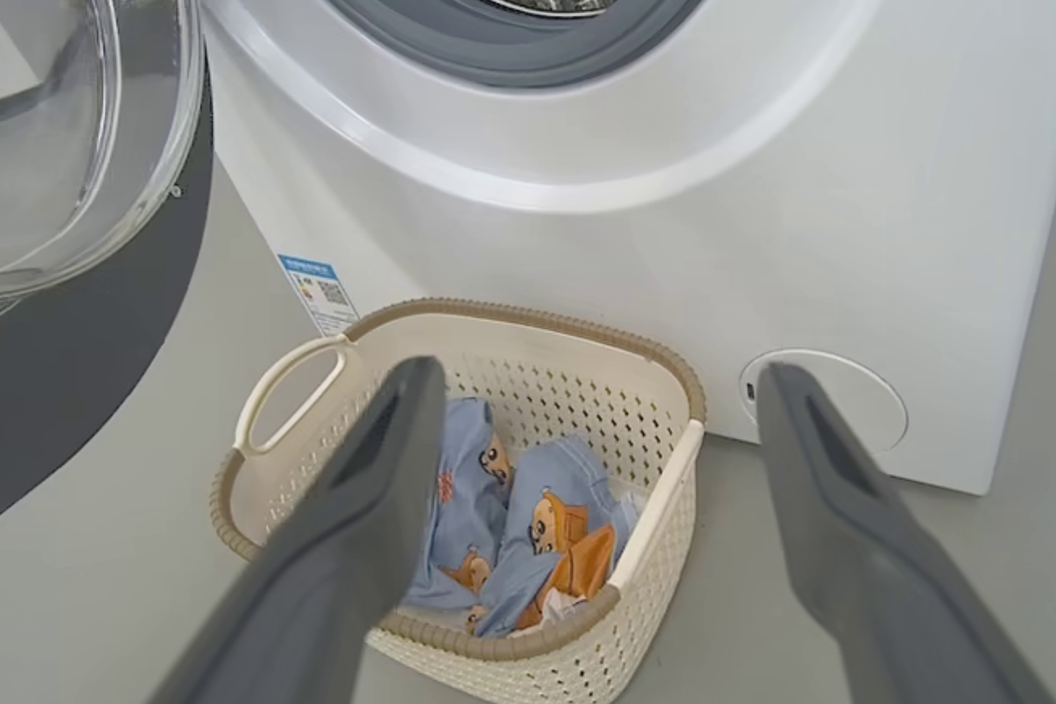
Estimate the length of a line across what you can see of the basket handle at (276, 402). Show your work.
Physical size ≈ 10.3 cm
Edges: (234, 447), (341, 335)
Size in the image = √((341 − 234)² + (447 − 335)²) = 155 px
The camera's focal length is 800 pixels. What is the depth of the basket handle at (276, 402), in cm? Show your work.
Distance from the camera = focal length × physical size ÷ size in the image = 800 × 10.3 ÷ 155 = 53.2 cm
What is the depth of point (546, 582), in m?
0.455
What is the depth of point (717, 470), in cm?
57.4
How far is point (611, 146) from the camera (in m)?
0.471
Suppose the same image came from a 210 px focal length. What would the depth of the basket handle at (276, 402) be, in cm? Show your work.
Distance from the camera = focal length × physical size ÷ size in the image = 210 × 10.3 ÷ 155 = 14.0 cm
